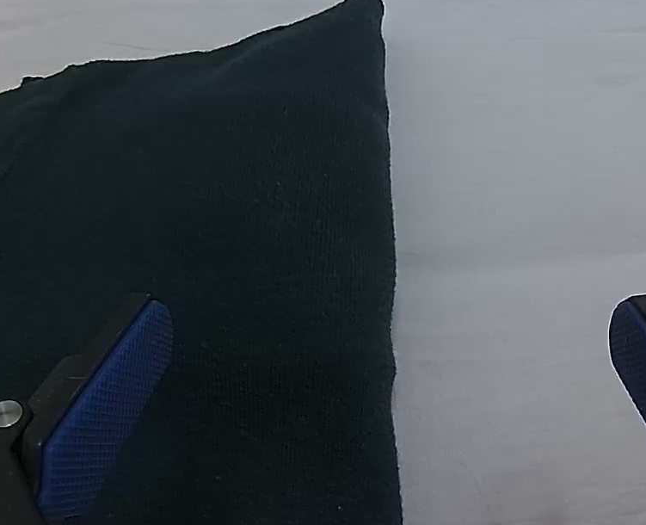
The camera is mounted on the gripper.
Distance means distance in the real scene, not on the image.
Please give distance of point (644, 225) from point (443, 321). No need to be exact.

Around 15 cm, point to point.

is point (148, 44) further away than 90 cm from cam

No

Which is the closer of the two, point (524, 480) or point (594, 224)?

Point (524, 480), I think.

